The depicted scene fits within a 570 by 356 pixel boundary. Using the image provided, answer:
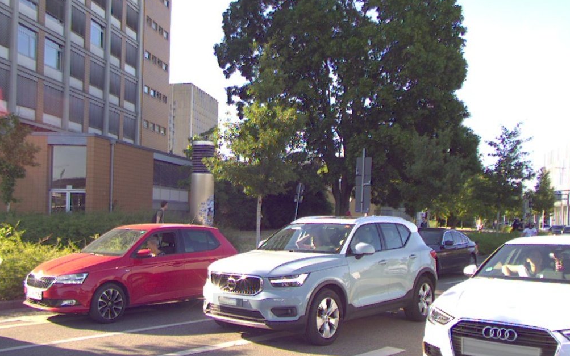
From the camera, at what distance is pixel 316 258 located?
731 cm

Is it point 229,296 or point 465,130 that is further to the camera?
point 465,130

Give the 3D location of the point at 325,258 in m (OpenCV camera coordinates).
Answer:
(0.51, 1.01, 7.35)

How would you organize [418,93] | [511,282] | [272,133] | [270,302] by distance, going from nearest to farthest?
[511,282]
[270,302]
[272,133]
[418,93]

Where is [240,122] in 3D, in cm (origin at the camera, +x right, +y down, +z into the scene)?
(-126, -146, 1573)

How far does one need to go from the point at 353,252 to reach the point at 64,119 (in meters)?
41.4

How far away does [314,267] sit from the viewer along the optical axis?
7.07 m

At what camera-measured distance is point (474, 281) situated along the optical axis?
19.5 feet

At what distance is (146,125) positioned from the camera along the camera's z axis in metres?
60.6

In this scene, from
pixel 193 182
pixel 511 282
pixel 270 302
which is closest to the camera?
pixel 511 282

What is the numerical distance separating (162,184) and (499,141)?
19928 mm

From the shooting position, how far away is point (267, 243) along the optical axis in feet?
28.0

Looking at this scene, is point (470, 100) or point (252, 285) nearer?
point (252, 285)

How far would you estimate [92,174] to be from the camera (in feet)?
86.2

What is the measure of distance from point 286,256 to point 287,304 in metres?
0.71

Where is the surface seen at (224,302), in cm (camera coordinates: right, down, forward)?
(-77, 153, 708)

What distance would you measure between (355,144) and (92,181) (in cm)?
1498

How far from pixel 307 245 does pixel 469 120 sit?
34.4 m

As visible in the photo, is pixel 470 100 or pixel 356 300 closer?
pixel 356 300

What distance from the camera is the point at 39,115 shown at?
135 feet

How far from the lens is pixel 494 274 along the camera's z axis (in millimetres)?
6282

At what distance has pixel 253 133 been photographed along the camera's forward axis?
15.8 meters

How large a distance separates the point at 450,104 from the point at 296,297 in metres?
30.4
